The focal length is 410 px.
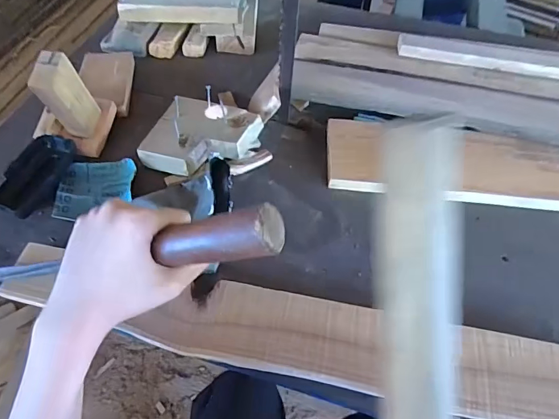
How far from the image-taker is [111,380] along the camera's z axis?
1012mm

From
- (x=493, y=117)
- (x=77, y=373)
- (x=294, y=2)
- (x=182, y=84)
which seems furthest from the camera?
(x=182, y=84)

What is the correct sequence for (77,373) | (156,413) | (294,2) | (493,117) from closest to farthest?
(77,373)
(294,2)
(493,117)
(156,413)

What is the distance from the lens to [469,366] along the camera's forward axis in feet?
1.152

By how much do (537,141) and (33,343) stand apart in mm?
551

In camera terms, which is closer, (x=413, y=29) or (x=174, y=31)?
(x=174, y=31)

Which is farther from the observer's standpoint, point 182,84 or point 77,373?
point 182,84

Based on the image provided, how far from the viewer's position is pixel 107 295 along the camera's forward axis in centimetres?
25.1

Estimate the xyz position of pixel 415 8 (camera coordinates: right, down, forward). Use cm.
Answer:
(23.8, -35.6, 79.3)

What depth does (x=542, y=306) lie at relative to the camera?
1.339ft

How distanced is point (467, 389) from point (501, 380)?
0.031m

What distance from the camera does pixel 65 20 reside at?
5.074ft

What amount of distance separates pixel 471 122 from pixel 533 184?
0.099 meters

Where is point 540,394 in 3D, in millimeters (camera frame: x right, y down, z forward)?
(210, 151, 342)

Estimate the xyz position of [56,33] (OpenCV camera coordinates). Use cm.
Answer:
(-82.1, -63.9, 150.3)

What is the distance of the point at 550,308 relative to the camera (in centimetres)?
40.7

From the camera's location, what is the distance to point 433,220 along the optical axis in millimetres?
188

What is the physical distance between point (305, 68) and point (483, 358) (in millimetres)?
395

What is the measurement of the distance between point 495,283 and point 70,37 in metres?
1.706

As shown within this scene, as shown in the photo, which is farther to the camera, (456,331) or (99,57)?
(99,57)

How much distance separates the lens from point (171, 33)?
24.74 inches

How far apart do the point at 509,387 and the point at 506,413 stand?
2.2 centimetres

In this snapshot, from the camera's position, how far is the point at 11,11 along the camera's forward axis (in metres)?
1.327
